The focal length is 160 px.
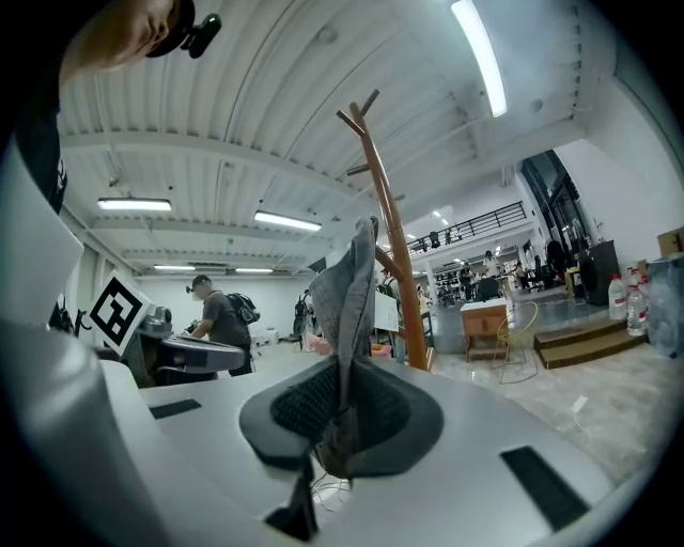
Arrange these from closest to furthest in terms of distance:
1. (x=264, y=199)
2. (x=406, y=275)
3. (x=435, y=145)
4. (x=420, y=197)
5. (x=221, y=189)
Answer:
(x=406, y=275) < (x=435, y=145) < (x=221, y=189) < (x=264, y=199) < (x=420, y=197)

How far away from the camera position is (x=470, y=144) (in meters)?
1.73

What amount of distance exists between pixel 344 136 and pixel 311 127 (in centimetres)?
43.4

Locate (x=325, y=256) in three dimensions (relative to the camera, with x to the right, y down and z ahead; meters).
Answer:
(-0.658, -0.615, 5.440)

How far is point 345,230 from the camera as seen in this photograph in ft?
14.58

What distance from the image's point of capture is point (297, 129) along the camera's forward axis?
1.48m

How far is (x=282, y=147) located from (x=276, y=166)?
252 mm

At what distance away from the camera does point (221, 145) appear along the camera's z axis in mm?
1310

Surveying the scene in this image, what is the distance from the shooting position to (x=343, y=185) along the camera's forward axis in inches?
100.82

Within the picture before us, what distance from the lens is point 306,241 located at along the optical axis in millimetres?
4476

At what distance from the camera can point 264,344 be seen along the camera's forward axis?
532.2 cm

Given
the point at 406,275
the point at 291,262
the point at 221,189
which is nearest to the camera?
the point at 406,275

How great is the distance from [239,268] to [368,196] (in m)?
4.88

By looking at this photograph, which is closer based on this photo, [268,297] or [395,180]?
[395,180]

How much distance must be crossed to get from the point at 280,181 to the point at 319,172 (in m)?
0.63

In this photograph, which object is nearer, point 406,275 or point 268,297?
point 406,275

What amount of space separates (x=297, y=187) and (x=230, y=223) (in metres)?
1.84

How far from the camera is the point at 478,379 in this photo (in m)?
1.45

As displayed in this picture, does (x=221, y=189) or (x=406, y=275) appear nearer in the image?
(x=406, y=275)

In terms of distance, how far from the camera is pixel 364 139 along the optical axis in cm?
37.9

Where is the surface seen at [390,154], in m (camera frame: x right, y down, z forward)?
(0.684, -1.805, 2.037)

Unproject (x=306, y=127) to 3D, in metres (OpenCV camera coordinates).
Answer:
(-0.451, -1.725, 1.472)

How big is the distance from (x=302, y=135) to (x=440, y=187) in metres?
2.57
